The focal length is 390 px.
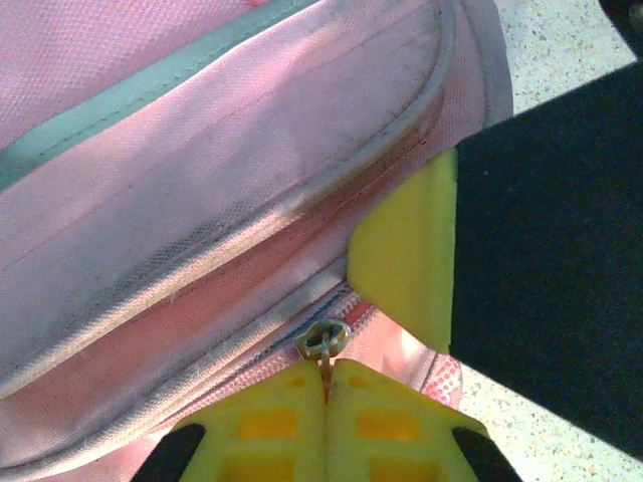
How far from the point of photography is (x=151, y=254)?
92 millimetres

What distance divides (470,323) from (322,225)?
0.056m

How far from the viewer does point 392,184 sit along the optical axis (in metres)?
0.115

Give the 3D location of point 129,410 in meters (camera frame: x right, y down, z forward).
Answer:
(-0.045, 0.040, 0.091)

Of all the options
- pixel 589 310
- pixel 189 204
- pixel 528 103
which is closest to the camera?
pixel 589 310

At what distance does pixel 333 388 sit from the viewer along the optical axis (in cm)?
7.5

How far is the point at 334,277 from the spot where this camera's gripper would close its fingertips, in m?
0.027

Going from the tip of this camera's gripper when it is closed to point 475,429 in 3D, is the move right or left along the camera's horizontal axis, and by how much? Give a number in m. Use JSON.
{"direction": "right", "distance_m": 0.023}

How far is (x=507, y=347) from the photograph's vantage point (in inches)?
2.29

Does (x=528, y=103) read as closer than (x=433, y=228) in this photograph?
No

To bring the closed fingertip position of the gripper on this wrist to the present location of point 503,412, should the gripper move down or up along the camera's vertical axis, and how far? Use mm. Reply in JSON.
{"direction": "down", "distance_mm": 75}

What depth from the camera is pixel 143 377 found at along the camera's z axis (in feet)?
0.305

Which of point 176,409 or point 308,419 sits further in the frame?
point 176,409

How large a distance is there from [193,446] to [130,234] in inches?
2.15

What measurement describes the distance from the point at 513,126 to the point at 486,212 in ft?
0.047

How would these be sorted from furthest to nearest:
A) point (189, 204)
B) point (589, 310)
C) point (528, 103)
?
point (528, 103) > point (189, 204) > point (589, 310)

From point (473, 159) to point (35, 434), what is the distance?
108mm

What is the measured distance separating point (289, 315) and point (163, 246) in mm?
35

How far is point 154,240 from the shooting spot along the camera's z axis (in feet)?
0.304

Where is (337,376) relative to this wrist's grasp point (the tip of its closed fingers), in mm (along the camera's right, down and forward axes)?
(2, -6, -13)

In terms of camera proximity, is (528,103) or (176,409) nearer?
(176,409)

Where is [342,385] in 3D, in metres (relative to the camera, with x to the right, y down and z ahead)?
(0.004, 0.028, 0.077)

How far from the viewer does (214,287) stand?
3.92 inches

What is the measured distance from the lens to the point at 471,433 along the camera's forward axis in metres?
0.060

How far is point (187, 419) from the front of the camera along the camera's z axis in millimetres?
65

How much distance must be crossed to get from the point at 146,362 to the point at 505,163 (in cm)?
8.9

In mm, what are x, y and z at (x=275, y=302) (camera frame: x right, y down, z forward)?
(-12, 16, 100)
